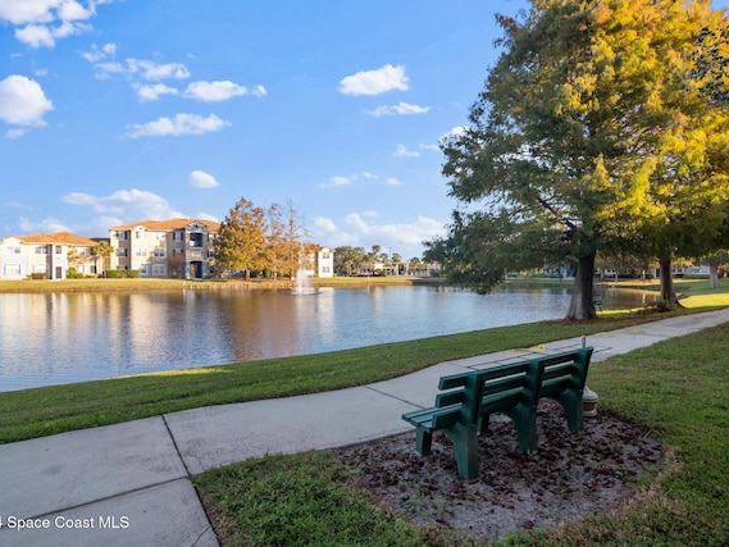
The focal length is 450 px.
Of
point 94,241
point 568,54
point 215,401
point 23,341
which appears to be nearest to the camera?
point 215,401

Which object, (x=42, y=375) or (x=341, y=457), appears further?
(x=42, y=375)

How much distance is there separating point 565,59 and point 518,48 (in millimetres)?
2131

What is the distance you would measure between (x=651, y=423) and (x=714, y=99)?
362 centimetres

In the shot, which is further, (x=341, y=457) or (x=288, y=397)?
(x=288, y=397)

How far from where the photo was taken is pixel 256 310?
94.3 ft

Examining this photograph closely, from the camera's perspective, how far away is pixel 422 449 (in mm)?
3893

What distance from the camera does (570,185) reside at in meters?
11.4

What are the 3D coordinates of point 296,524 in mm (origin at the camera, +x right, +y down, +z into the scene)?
(-439, 1625, 2883)

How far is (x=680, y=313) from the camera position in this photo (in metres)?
15.2

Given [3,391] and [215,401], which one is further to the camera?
[3,391]

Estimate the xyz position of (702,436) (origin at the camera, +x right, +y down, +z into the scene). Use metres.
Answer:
(3.16, 1.52, 4.16)

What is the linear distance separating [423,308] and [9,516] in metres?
28.3

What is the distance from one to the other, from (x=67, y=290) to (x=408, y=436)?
51.9m

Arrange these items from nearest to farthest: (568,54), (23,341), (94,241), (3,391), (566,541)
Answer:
(566,541) → (3,391) → (568,54) → (23,341) → (94,241)

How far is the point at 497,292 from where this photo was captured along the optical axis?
159 ft

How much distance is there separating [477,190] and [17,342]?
17.7 metres

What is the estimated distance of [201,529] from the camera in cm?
292

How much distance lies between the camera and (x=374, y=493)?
3.37 metres

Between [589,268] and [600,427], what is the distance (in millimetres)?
11810

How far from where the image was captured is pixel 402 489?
343 centimetres

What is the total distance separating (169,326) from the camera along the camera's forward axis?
2115 cm

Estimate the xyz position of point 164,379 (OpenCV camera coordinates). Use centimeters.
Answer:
(-405, 216, 904)
